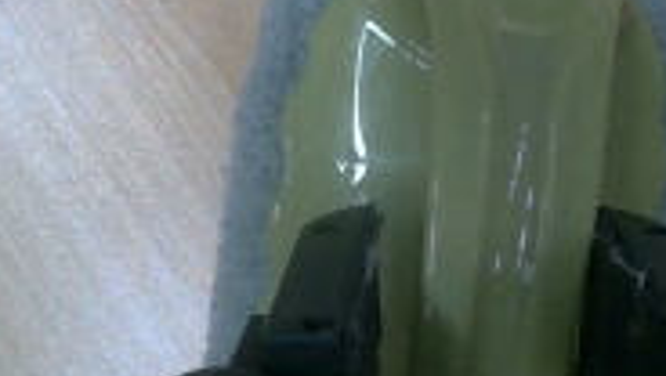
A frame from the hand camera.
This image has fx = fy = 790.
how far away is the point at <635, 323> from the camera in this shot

0.081 meters

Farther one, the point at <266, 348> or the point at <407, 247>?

the point at <407, 247>

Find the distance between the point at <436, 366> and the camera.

0.092 meters

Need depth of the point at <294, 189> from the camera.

0.116 meters

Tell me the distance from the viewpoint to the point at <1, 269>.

0.151 meters

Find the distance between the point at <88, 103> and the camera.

0.151 meters

